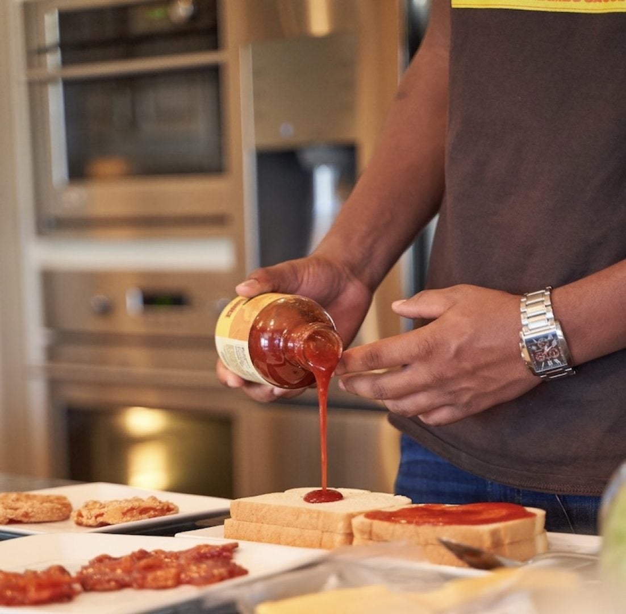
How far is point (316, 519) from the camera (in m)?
1.17
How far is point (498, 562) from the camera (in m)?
0.99
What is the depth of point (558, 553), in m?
1.14
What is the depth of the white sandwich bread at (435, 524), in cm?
106.8
